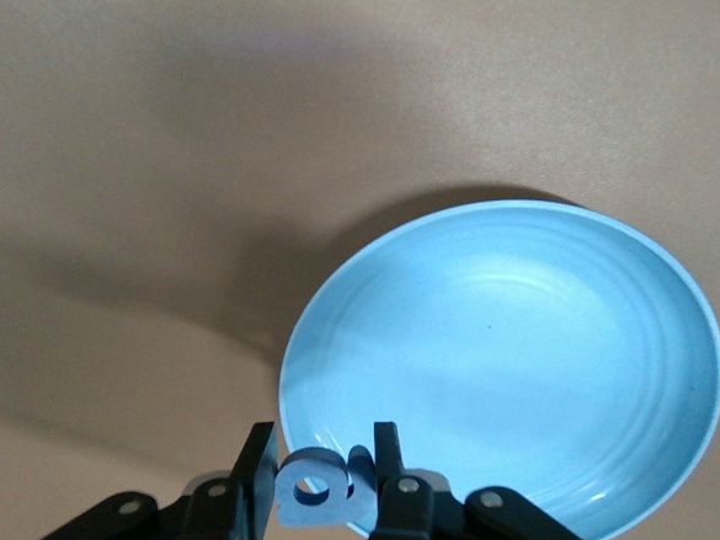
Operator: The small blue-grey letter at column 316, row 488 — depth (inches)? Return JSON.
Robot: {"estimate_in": 6.3}
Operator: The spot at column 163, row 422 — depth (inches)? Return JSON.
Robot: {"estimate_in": 10.1}
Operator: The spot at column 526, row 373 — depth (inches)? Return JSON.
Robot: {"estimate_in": 9.1}
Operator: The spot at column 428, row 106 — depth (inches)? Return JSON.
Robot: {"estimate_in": 7.7}
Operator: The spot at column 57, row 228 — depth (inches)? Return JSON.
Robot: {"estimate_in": 8.7}
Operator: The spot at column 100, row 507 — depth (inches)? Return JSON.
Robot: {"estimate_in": 4.3}
